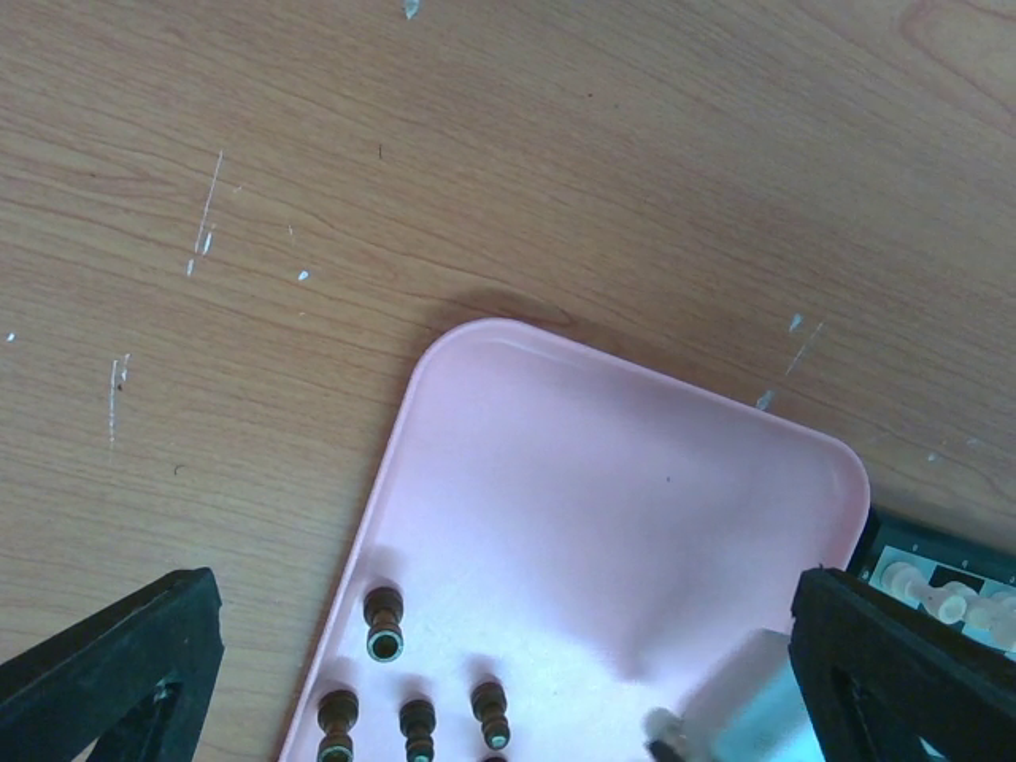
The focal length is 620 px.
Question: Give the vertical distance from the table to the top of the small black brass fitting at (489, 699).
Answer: Approx. 2.6 cm

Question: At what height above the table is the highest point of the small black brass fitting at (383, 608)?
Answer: Approx. 3.1 cm

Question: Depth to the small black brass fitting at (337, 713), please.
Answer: Approx. 25.2 cm

